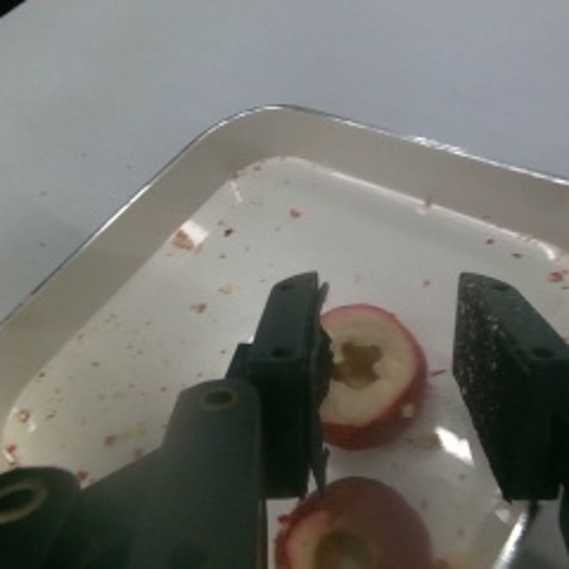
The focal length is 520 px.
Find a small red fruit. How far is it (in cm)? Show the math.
Pixel: (373, 399)
Opposite edges: (373, 307), (373, 444)
Span in pixels = 444 - 307 = 137 px
Real span ≈ 3.0 cm
Distance = focal length · real span / span in pixels = 520 · 3.0 / 137 = 11.4 cm
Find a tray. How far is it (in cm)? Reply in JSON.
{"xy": [299, 193], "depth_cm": 17.5}
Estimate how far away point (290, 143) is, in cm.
18.5
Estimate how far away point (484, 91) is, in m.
0.183
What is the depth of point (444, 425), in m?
0.116
